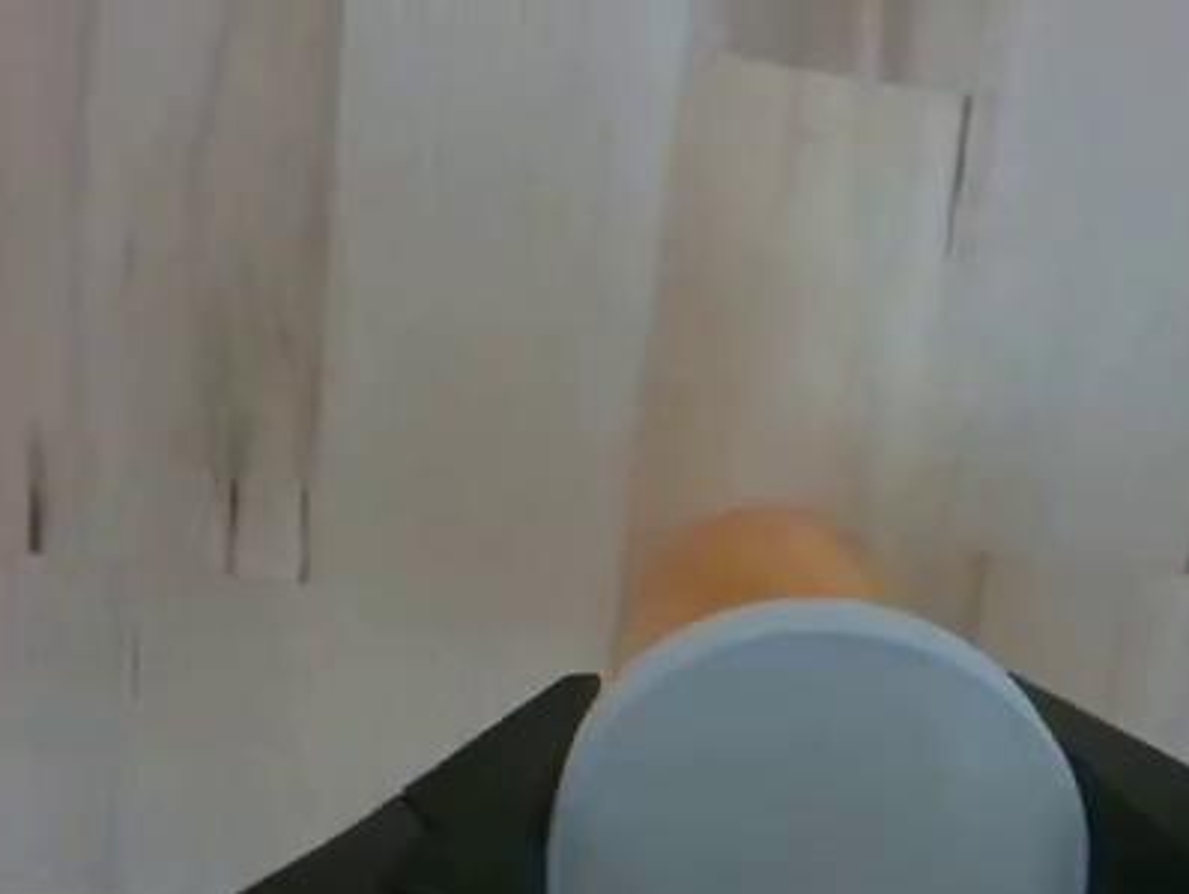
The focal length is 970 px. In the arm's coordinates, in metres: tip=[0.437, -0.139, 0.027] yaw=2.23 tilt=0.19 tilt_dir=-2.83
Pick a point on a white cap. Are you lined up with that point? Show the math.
White cap: at (610, 823)
Where the gripper would land: (788, 708)
Error right in the image ≈ -0.020 m
Error up in the image ≈ 0.004 m
Image right, in the arm's axes = (cos(yaw), sin(yaw)) = (cos(2.23), sin(2.23)) = (-0.612, 0.790)
Image up, in the arm's axes = (-sin(yaw), cos(yaw)) = (-0.790, -0.612)
Move = error right × image right + error up × image up = -0.020 × (-0.612, 0.790) + 0.004 × (-0.790, -0.612) = (0.009, -0.018) m
Goal = tip + move = (0.437, -0.139) + (0.009, -0.018) = (0.446, -0.157) m
Distance to move = √(0.009² + (-0.018)²) = 0.02012 m
Lined up (within 0.02 m)? 0.02012 ≥ 0.02, so no
